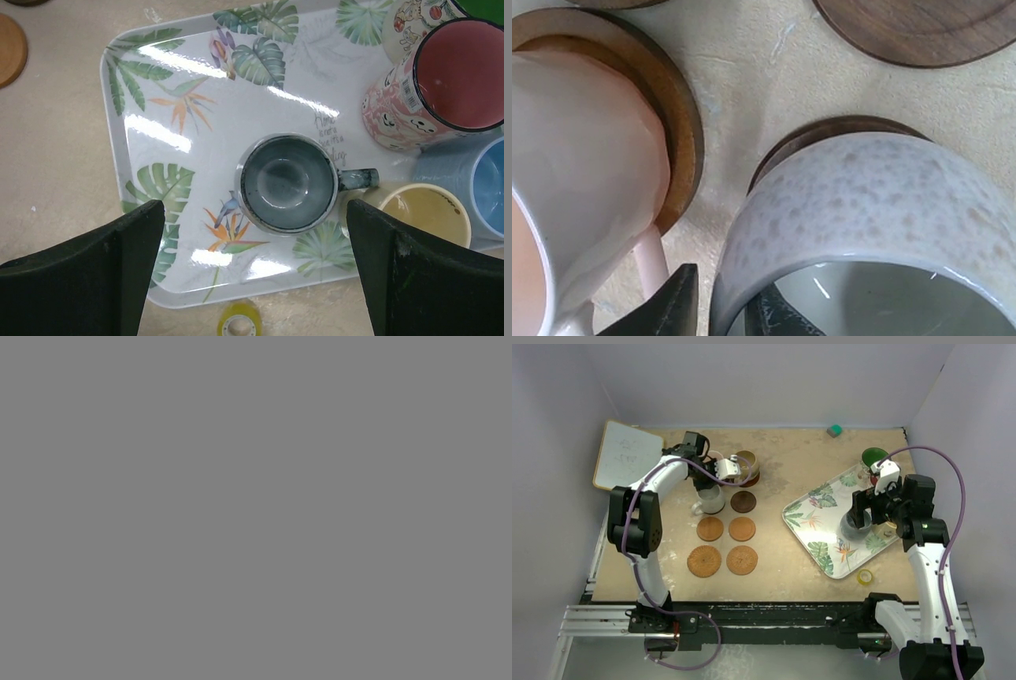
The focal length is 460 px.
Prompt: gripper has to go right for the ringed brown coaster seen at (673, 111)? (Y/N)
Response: N

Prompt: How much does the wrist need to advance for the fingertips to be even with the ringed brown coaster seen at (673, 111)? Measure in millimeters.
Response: 66 millimetres

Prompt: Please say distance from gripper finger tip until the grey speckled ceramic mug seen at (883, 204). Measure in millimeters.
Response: 63 millimetres

